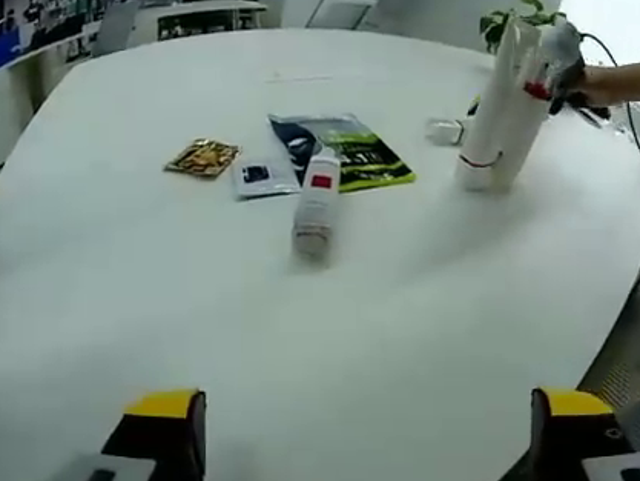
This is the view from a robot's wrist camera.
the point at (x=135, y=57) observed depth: 654 mm
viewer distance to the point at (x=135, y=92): 457 mm
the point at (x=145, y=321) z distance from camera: 184 mm
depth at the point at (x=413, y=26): 2667 mm
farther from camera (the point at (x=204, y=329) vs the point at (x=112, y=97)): The point at (x=112, y=97)
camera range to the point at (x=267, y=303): 204 mm
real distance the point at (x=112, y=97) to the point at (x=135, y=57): 333 mm
